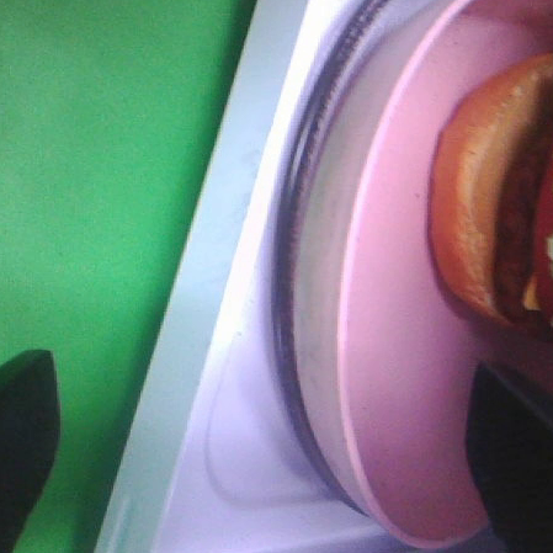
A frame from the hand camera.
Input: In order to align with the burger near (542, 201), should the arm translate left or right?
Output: right
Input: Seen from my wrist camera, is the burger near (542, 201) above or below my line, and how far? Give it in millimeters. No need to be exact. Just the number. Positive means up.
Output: 13
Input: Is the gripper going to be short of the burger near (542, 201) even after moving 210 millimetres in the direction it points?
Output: nope
